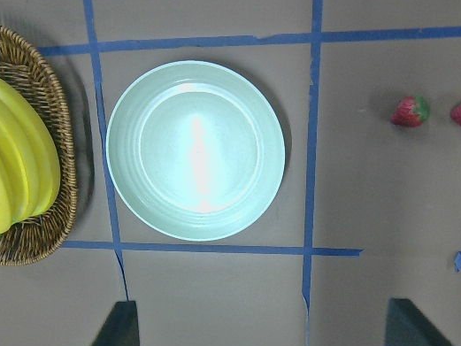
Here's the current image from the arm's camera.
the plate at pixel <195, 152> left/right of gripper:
Left.
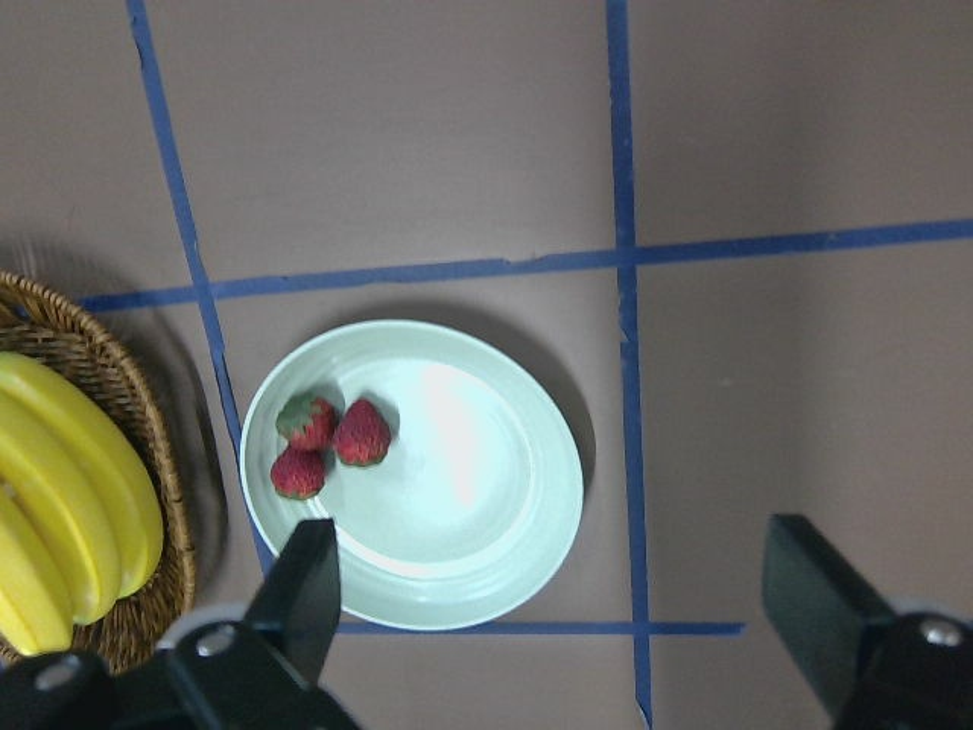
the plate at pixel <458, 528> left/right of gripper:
Left.
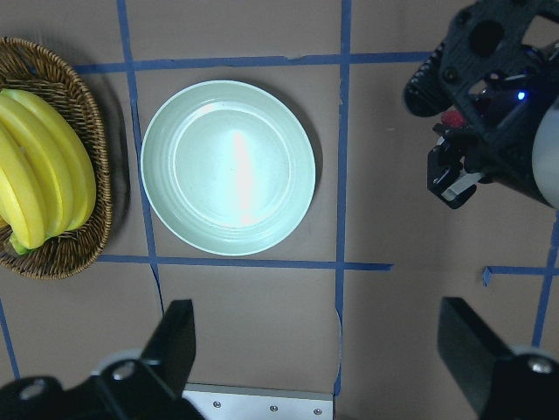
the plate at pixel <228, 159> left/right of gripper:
Left.
